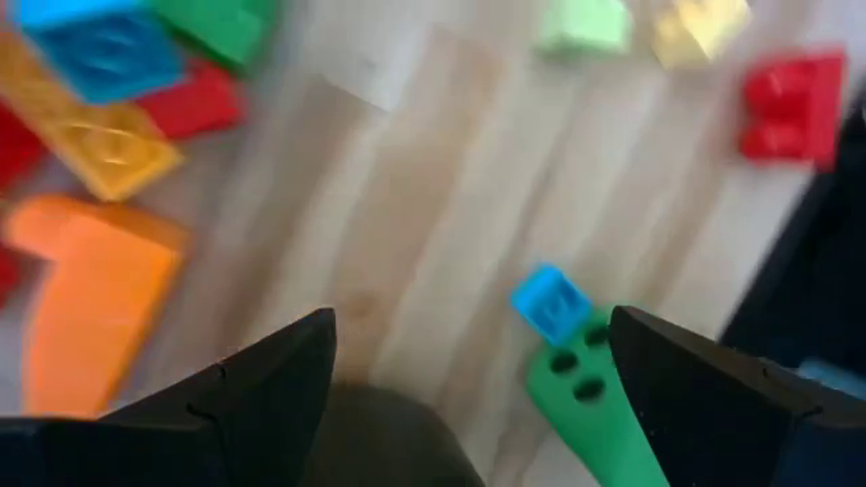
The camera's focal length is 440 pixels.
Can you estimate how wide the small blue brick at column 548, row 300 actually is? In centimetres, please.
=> 4.1
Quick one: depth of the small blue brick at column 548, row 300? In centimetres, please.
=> 24.3
